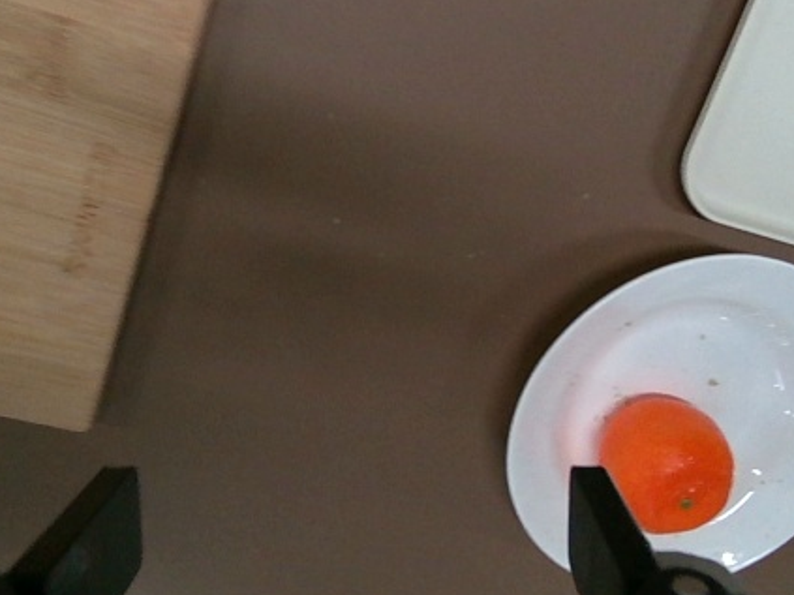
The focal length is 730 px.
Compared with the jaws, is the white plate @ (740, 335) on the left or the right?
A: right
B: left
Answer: A
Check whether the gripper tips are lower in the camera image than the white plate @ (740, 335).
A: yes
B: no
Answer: A
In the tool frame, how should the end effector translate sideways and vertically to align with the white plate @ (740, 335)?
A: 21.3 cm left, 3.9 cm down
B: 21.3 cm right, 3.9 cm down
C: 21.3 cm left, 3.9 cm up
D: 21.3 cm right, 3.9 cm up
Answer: B
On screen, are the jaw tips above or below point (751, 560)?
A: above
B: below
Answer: A
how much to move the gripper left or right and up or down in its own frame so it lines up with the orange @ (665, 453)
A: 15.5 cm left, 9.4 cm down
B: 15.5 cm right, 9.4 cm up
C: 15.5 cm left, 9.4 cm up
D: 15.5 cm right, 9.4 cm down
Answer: D
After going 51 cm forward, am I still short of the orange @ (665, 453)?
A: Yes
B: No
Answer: B
